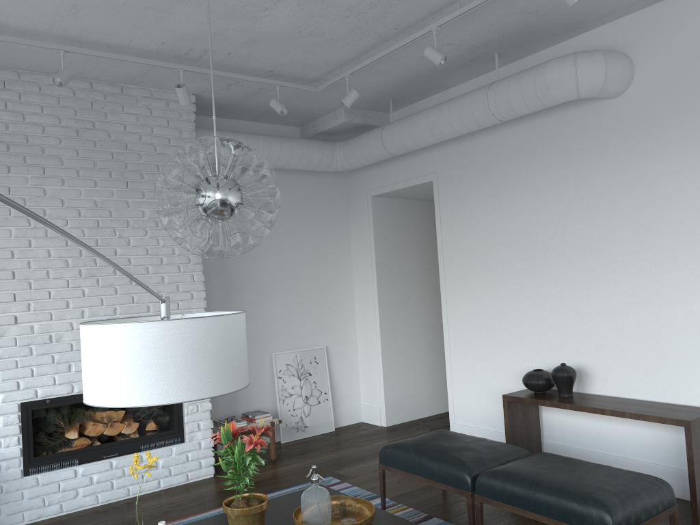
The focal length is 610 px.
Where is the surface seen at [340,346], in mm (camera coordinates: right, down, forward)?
(-100, 909, 6582)

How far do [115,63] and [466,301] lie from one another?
11.2ft

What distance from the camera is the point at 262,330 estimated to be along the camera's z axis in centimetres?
604

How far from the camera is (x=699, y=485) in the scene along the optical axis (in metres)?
3.47

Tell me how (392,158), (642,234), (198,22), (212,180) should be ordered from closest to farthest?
1. (212,180)
2. (198,22)
3. (642,234)
4. (392,158)

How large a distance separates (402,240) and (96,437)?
11.9ft

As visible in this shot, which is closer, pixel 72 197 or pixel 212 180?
pixel 212 180

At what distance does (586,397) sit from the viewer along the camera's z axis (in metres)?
4.27

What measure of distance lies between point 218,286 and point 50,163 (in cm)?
190

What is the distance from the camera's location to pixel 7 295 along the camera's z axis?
423 cm

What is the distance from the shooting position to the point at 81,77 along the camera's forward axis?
4.62 m

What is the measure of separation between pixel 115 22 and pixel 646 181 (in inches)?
140

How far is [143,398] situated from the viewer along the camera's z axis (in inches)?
56.6

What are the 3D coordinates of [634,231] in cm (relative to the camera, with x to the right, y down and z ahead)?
(194, -21, 412)

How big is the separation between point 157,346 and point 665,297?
357 centimetres

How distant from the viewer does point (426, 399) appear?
22.1 feet

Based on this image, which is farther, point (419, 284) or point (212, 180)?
point (419, 284)

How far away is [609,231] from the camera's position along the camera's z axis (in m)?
4.28

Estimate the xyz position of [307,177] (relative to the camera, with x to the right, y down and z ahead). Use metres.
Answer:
(-0.46, -0.91, 6.48)

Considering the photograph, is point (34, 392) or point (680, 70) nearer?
point (680, 70)

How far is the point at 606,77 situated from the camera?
400cm

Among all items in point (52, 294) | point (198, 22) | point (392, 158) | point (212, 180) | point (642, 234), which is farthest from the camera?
point (392, 158)

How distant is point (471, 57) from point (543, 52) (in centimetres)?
55
